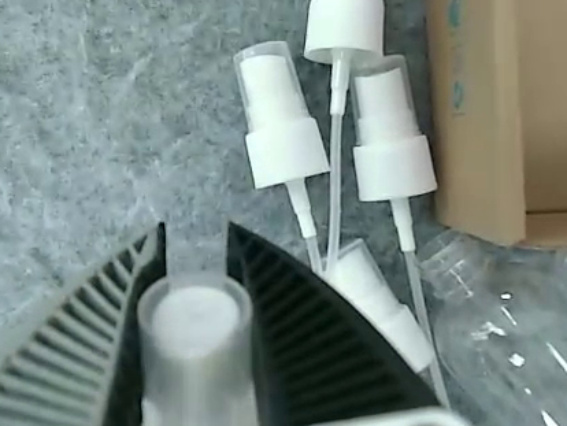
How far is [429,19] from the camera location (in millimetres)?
195

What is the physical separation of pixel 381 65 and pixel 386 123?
0.018 meters

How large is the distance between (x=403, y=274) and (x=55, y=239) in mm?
107

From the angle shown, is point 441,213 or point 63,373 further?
point 441,213

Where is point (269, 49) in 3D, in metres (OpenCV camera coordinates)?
(-0.004, -0.049, 0.183)

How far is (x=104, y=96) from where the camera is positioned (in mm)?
184

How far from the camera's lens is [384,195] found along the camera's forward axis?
18.5 centimetres

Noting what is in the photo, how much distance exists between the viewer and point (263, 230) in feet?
0.621

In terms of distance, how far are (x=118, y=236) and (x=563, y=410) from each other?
14.6cm

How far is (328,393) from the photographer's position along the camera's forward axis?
0.090 m

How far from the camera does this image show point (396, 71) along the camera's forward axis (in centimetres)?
18.3

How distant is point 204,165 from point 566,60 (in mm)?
119

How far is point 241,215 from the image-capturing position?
0.618 feet

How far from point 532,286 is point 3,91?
0.172m

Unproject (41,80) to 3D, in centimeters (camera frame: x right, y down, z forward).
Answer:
(-7.4, -4.1, 18.4)

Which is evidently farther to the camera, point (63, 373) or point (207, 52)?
point (207, 52)

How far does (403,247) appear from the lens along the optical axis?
0.189 metres

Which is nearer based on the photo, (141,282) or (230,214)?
(141,282)

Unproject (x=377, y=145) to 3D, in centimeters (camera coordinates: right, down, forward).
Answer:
(2.8, -2.0, 18.4)

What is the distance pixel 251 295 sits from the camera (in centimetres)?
11.1

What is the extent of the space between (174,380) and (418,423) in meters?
0.041
